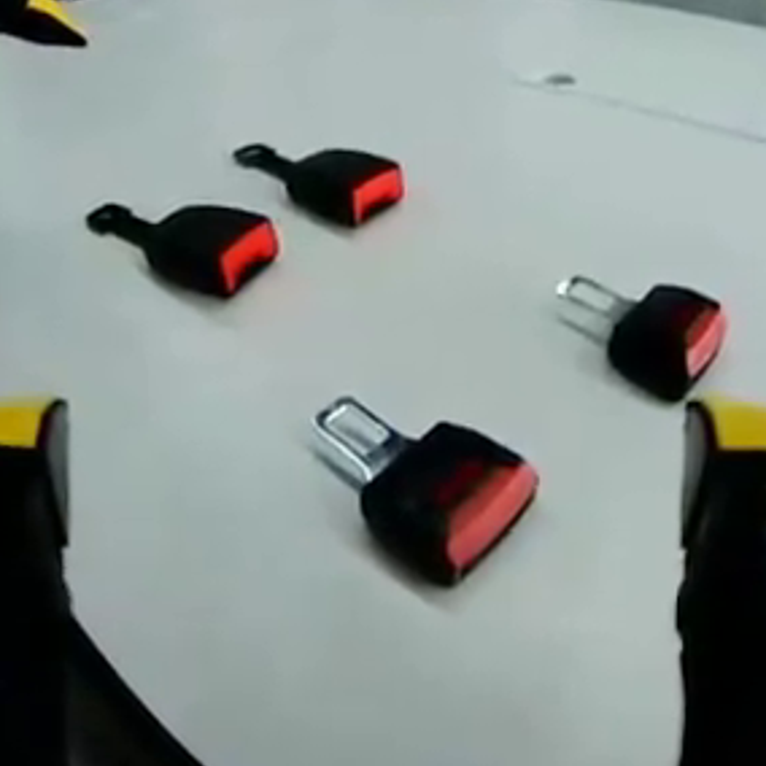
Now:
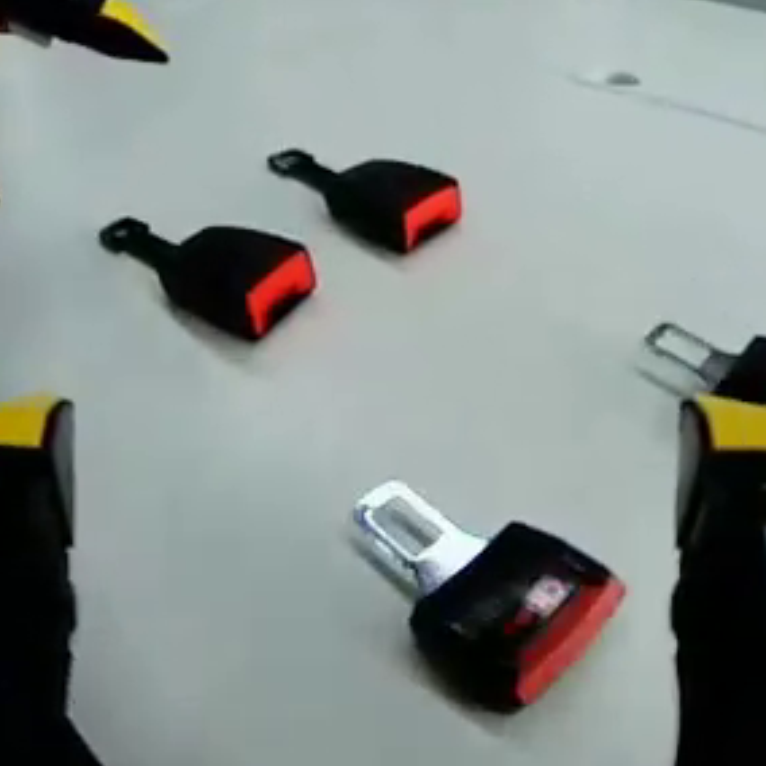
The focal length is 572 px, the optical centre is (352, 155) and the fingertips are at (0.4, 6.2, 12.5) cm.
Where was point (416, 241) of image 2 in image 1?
[364, 216]
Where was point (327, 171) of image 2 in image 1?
[286, 161]
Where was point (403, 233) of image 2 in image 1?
[352, 209]
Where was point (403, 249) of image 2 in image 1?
[352, 223]
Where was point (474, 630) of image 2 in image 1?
[409, 502]
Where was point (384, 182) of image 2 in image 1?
[336, 167]
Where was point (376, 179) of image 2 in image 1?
[329, 165]
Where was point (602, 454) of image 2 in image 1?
[528, 380]
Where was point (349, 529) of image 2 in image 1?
[308, 439]
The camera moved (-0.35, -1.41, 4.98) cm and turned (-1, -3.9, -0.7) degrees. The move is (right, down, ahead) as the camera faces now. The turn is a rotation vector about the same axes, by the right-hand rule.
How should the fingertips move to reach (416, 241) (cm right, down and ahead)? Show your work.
Same point in image 1: (364, 216)
Lens distortion: small
Without the rotation = (364, 216) rotated by (1, 3.9, 0.7) degrees = (402, 207)
Disparity in y = 207 - 241 = -34 px
Pixels from centre = 207 - 155 = 52 px
Depth = (focal length × move down - pixels from centre × move ahead) / disparity = (572 × (-1.41) - 52 × 4.98) / (-34) = (-806.52 - 258.96) / (-34) = -1065.48 / (-34) = 31.3 cm
Right of the camera = (x - centre x) × depth / focal length = (416 - 352) × 31.3 / 572 = 3.5 cm
Down from the camera = (y - centre y) × depth / focal length = (241 - 155) × 31.3 / 572 = 4.7 cm
From the fingertips = (right, down, depth) - fingertips = (3.5, 4.7, 31.3) - (0.4, 6.2, 12.5) = (3.1, -1.5, 18.8) cm
Between the fingers? no
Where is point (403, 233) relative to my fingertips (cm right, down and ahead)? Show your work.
Same point in image 1: (352, 209)
Lens distortion: small
Without the rotation = (352, 209) rotated by (1, 3.9, 0.7) degrees = (390, 199)
Disparity in y = 199 - 233 = -34 px
Pixels from centre = 199 - 155 = 44 px
Depth = (focal length × move down - pixels from centre × move ahead) / disparity = (572 × (-1.41) - 44 × 4.98) / (-34) = (-806.52 - 219.12) / (-34) = -1025.64 / (-34) = 30.2 cm
Right of the camera = (x - centre x) × depth / focal length = (403 - 352) × 30.2 / 572 = 2.7 cm
Down from the camera = (y - centre y) × depth / focal length = (233 - 155) × 30.2 / 572 = 4.1 cm
From the fingertips = (right, down, depth) - fingertips = (2.7, 4.1, 30.2) - (0.4, 6.2, 12.5) = (2.3, -2.1, 17.7) cm
Between the fingers? no
